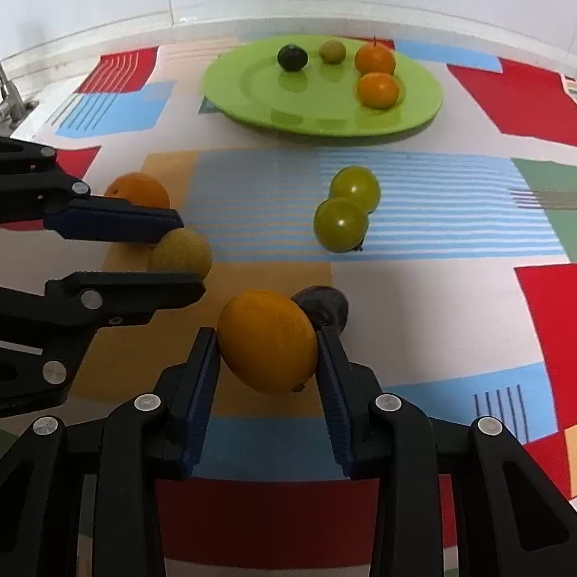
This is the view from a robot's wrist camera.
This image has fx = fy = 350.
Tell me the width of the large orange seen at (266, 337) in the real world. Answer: about 3.1 cm
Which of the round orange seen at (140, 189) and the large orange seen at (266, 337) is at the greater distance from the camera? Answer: the round orange
